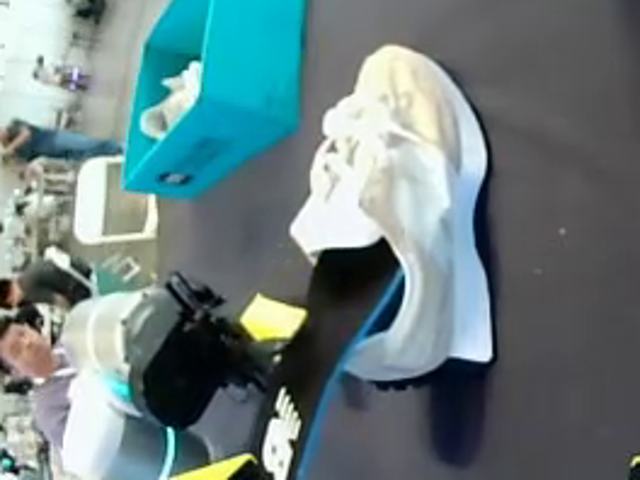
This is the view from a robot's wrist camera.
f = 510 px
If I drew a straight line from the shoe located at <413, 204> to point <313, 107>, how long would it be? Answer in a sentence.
The segment joining the shoe located at <413, 204> and point <313, 107> has a length of 0.300 m.
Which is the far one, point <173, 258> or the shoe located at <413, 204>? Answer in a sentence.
Of the pair point <173, 258> and the shoe located at <413, 204>, the one farther out is point <173, 258>.
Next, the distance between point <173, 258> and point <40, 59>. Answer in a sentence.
Going straight from point <173, 258> to point <40, 59> covers 6.498 m.
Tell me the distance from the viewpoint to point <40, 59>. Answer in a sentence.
The distance from the camera to point <40, 59> is 5.825 m.
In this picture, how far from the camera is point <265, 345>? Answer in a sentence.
In this image, the depth of point <265, 345> is roughly 0.367 m.
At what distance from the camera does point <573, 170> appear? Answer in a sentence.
The estimated depth of point <573, 170> from the camera is 0.322 m.
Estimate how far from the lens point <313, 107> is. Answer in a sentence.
From the lens, point <313, 107> is about 0.610 m away.
